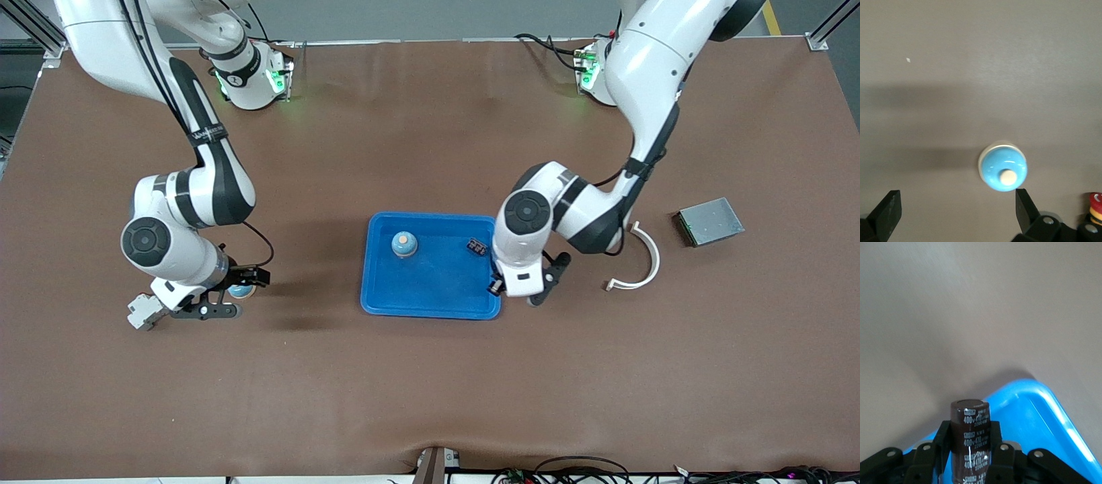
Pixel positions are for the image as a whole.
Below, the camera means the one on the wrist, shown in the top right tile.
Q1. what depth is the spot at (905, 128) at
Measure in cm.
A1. around 25.1 centimeters

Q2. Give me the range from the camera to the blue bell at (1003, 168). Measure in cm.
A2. around 23.5 centimeters

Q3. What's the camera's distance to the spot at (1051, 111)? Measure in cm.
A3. around 26.2 centimeters

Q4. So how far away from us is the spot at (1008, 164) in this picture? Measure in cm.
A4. around 23.6 centimeters

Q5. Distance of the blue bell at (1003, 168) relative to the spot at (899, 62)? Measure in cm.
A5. around 18.1 centimeters

